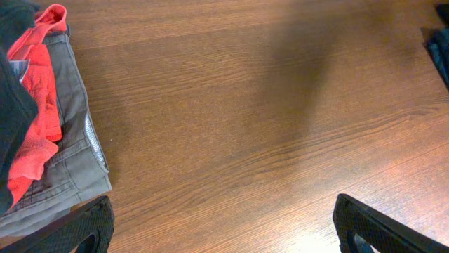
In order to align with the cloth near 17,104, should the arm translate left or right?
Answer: Left.
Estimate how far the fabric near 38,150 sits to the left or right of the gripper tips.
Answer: Just about 19.4 centimetres to the left.
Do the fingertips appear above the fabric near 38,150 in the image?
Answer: No.
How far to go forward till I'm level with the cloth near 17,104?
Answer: Looks like 14.1 centimetres.
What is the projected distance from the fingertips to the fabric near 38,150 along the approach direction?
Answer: 12.8 centimetres more.
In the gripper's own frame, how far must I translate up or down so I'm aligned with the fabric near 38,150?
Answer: Shift 5.2 centimetres down.
